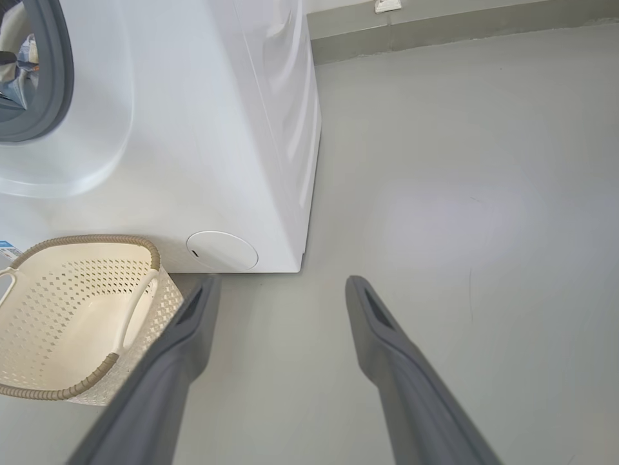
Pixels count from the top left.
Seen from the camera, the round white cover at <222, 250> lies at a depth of 430 mm.
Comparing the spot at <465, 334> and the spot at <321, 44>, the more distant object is the spot at <321, 44>.
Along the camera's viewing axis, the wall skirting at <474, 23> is 818 mm out.
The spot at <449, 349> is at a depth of 381 mm.
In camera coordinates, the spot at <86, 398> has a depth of 300 mm.
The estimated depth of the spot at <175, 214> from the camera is 376 mm.
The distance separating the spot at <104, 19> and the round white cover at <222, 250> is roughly 286 mm.
